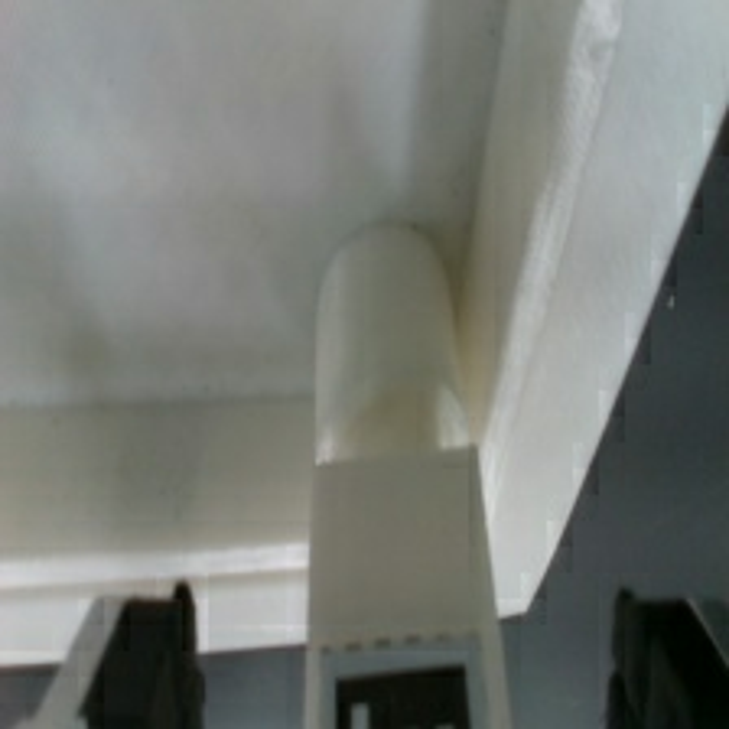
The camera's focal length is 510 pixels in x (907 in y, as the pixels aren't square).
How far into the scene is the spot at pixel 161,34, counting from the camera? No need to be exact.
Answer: Close to 10 cm.
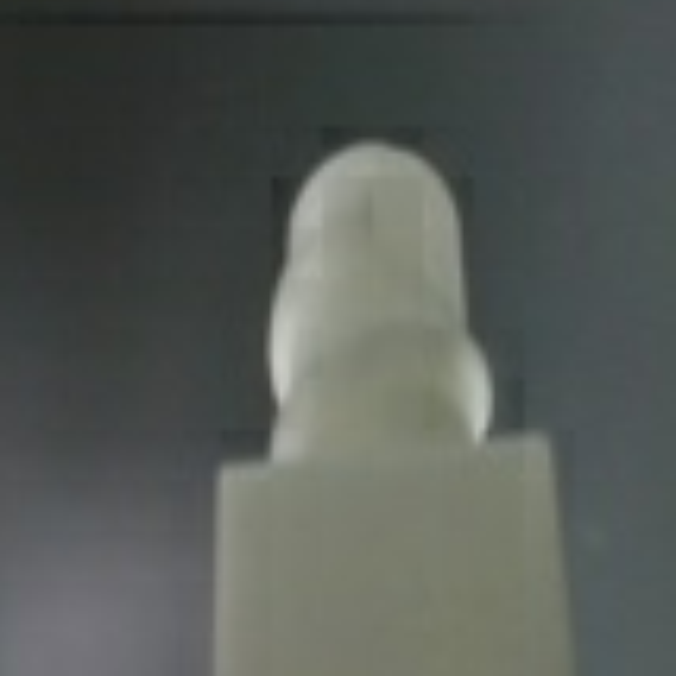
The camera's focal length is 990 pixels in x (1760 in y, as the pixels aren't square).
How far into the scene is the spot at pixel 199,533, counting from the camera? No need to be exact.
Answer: Close to 31 cm.
